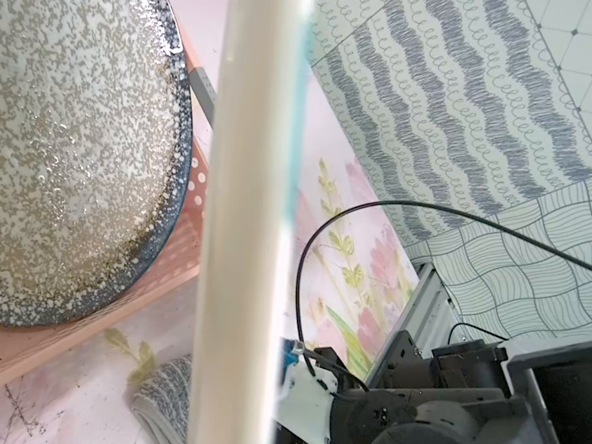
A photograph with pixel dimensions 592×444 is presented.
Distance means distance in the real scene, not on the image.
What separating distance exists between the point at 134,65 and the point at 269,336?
340mm

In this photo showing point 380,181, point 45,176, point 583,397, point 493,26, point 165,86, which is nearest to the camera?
point 583,397

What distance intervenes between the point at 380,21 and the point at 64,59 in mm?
593

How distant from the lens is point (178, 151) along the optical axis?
1.256 ft

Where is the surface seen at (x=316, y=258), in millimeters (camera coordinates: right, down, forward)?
(21, 45, 575)

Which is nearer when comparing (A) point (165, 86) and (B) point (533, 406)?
(B) point (533, 406)

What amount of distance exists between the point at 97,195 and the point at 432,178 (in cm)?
62.0

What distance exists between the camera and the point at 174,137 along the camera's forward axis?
0.380 metres

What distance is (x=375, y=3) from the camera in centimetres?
77.0

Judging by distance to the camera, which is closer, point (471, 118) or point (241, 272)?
point (241, 272)

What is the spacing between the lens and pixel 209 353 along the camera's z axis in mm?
62

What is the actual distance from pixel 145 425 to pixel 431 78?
65.6cm

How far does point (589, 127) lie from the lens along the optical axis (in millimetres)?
708

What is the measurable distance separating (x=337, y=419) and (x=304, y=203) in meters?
0.328

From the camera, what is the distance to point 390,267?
2.358 ft

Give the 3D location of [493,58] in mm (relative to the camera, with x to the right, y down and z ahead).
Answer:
(264, -209, 729)

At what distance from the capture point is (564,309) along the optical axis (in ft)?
2.579

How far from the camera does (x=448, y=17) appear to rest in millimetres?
737

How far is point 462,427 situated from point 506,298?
64.1 centimetres

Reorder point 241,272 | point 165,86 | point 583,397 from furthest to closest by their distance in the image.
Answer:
point 165,86 → point 583,397 → point 241,272

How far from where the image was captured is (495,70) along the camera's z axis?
73.1 cm

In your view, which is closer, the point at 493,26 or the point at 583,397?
the point at 583,397

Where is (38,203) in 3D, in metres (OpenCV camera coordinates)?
(-0.175, -0.013, 0.270)
